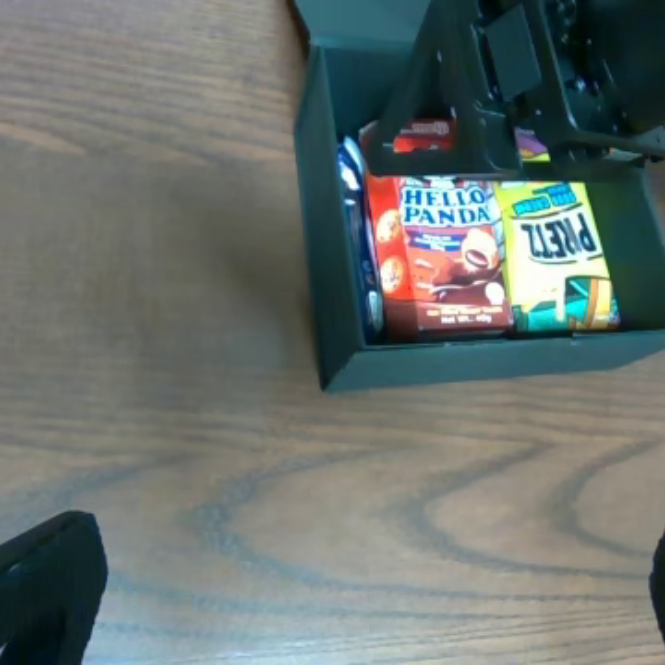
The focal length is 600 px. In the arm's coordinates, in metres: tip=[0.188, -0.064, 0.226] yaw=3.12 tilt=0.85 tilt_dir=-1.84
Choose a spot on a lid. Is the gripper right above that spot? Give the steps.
Lid: pixel (346, 28)
Going straight down, the gripper lands at: (248, 553)
Gap right in the picture ≈ 0.027 m
Gap up in the picture ≈ 0.288 m
Picture right, in the arm's axes = (cos(yaw), sin(yaw)) = (cos(3.12), sin(3.12)) = (-1.000, 0.022)
Picture up, in the arm's axes = (-sin(yaw), cos(yaw)) = (-0.022, -1.000)
Move = gap right × picture right + gap up × picture up = 0.027 × (-1.000, 0.022) + 0.288 × (-0.022, -1.000) = (-0.033, -0.287) m
New position = tip + move = (0.188, -0.064) + (-0.033, -0.287) = (0.155, -0.351) m
Distance to move = √((-0.033)² + (-0.287)²) = 0.289 m
Lined up (within 0.02 m)? 0.289 ≥ 0.02, so no
